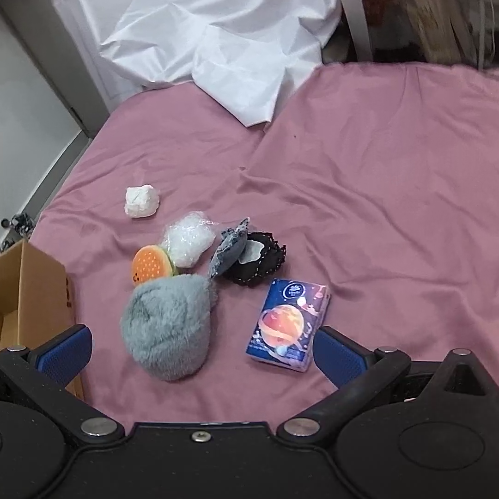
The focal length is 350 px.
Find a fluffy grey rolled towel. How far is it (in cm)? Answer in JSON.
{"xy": [167, 329], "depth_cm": 26.4}
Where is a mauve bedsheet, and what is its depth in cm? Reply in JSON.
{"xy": [398, 217], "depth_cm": 29.5}
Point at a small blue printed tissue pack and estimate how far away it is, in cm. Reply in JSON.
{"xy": [288, 324], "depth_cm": 26.3}
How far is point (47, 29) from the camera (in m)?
1.162
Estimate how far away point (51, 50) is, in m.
1.264
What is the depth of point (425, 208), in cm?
29.0
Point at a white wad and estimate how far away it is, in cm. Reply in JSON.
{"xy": [141, 202], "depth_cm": 43.9}
